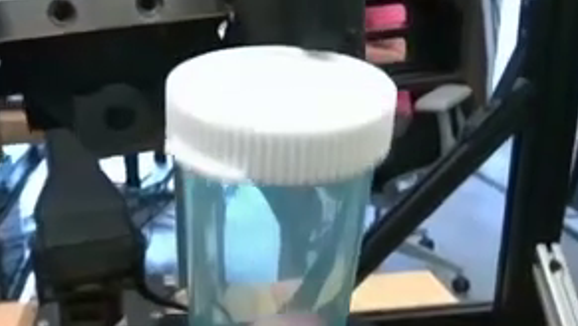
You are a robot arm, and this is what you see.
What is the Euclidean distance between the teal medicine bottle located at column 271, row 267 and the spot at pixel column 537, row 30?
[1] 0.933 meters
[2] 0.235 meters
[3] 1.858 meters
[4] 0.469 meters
4
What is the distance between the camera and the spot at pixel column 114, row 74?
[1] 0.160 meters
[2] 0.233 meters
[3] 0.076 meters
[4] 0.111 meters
1
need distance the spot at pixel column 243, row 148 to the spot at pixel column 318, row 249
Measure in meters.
0.018 meters
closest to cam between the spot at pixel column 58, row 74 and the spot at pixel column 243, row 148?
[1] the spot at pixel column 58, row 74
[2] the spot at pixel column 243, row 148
2
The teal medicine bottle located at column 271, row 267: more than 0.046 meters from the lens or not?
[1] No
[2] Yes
2
